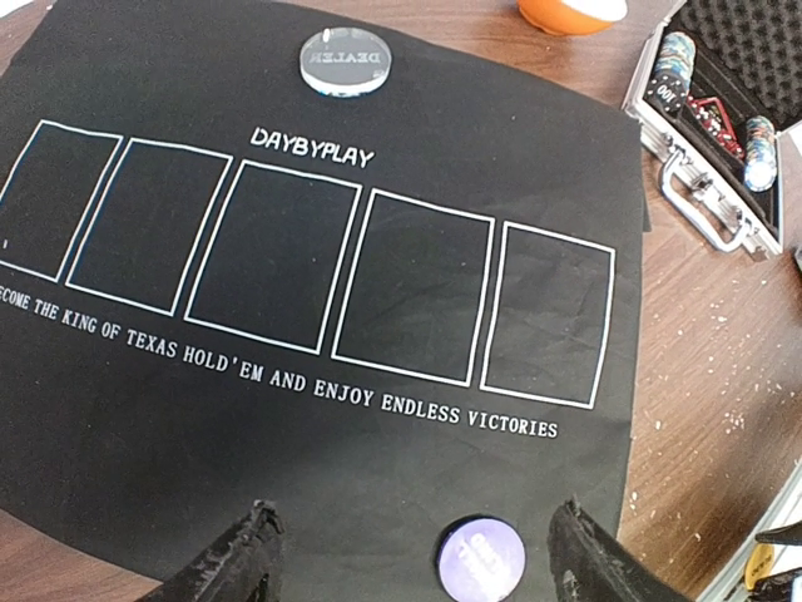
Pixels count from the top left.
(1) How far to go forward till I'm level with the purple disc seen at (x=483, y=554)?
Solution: Around 6 cm to go.
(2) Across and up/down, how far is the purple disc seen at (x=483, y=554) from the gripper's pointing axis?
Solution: It's 3 cm right and 10 cm down.
